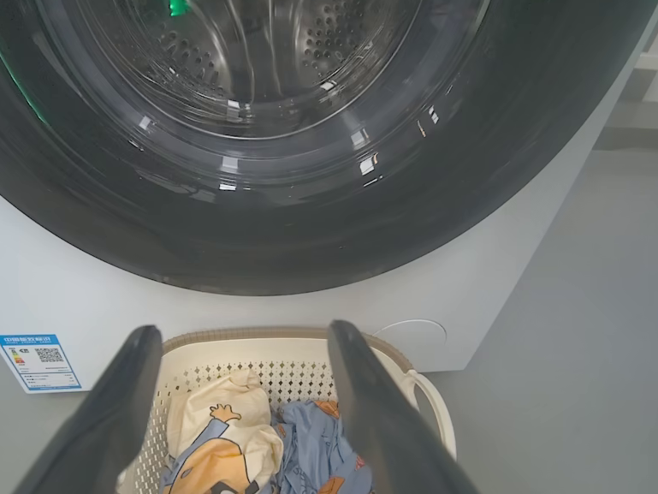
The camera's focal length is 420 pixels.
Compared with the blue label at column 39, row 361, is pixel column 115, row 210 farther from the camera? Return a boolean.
False
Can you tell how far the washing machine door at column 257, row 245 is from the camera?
0.346 meters
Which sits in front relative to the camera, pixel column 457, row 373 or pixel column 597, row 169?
Pixel column 457, row 373
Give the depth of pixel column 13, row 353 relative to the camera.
0.407 meters
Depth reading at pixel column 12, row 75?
0.241 meters
